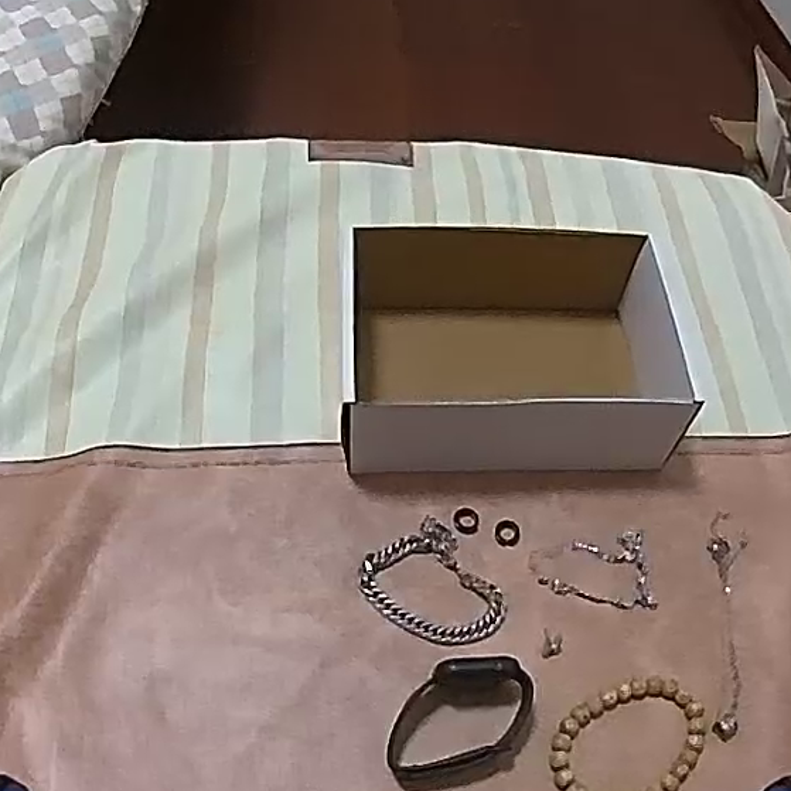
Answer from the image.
Size comparison in the real world: which is bigger, the white cardboard box located at (491, 347) or the black wristband located at (459, 679)?
The white cardboard box
Tell me whether the white cardboard box located at (491, 347) needs to go down or up in the image to reach the black wristband located at (459, 679).
Down
